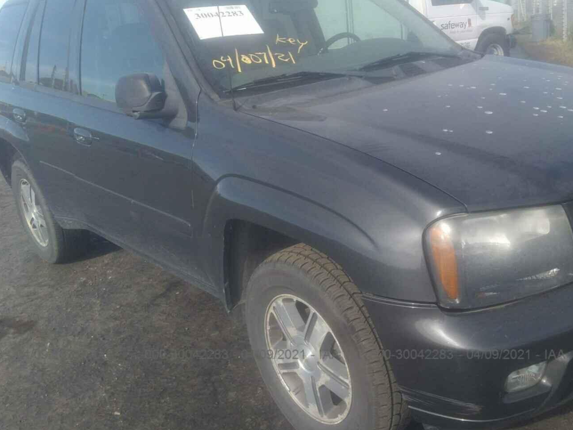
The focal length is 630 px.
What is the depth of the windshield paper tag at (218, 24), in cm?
295.7
